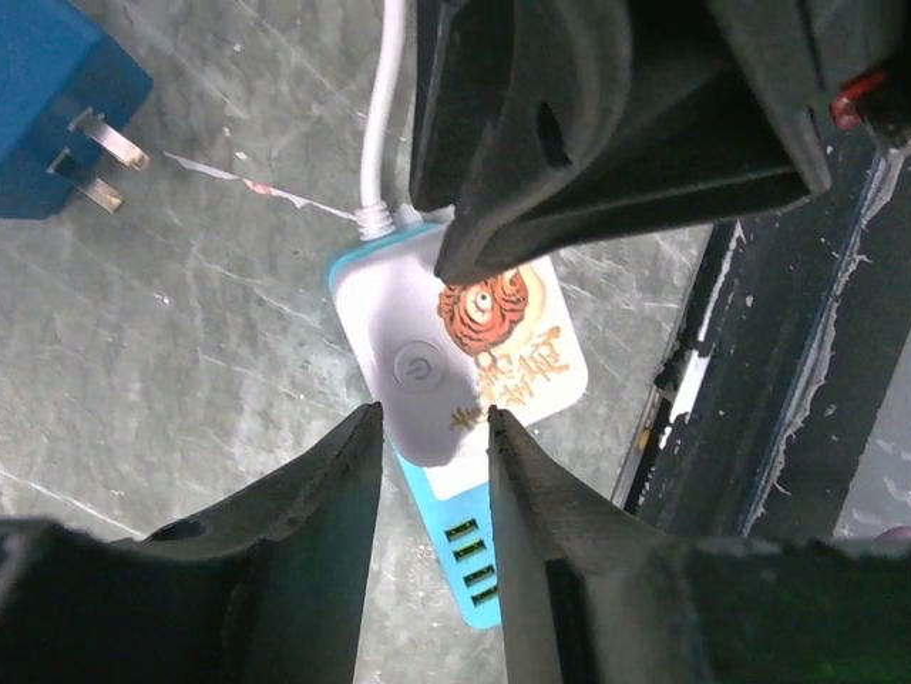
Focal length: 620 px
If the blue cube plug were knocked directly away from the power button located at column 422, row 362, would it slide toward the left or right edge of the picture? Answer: Left.
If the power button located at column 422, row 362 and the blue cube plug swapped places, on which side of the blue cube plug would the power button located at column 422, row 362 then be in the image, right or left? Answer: Left.
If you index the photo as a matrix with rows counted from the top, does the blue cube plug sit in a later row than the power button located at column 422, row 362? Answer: No.
